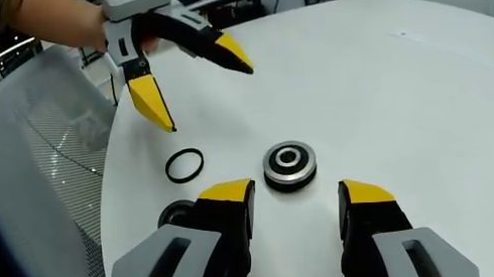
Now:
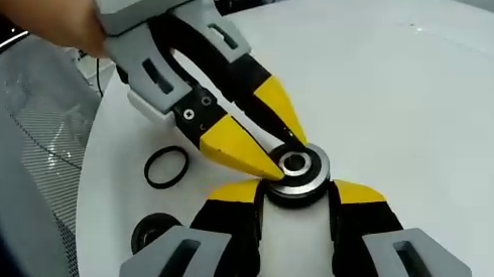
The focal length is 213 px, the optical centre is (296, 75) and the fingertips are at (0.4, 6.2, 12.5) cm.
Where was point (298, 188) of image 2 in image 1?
[291, 176]
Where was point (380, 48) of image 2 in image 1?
[371, 58]
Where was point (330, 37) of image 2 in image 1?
[325, 49]
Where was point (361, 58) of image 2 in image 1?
[353, 68]
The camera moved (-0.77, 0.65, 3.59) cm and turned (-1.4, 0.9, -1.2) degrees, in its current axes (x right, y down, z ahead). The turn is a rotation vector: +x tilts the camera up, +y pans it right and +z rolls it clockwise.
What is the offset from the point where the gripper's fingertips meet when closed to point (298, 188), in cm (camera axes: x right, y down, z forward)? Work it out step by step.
Same point in image 1: (291, 176)
Lens distortion: noticeable, but triangulation still works here
Without the rotation = (291, 176) rotated by (1.4, -0.9, 1.2) degrees = (286, 170)
Parallax in y = 170 − 188 = -18 px
Pixels from centre = 170 − 75 = 95 px
Depth = (focal length × move down − pixels from centre × move ahead) ÷ parallax = (213 × 0.65 − 95 × 3.59) ÷ (-18) = (138.45 − 341.05) ÷ (-18) = -202.6 ÷ (-18) = 11.3 cm
Right of the camera ≈ 0.1 cm
Down from the camera ≈ 6.7 cm
Offset = (right, down, depth) − fingertips = (0.1, 6.7, 11.3) − (0.4, 6.2, 12.5) = (-0.3, 0.5, -1.2) cm
Between the fingers? yes
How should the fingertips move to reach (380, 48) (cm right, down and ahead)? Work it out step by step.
Same point in image 1: (371, 58)
Lens distortion: too large to triangulate
Estimated depth ≈ 29.9 cm
Right of the camera ≈ 12.5 cm
Down from the camera ≈ -4.0 cm
Offset = (right, down, depth) − fingertips = (12.5, -4.0, 29.9) − (0.4, 6.2, 12.5) = (12.1, -10.2, 17.4) cm
Between the fingers? no
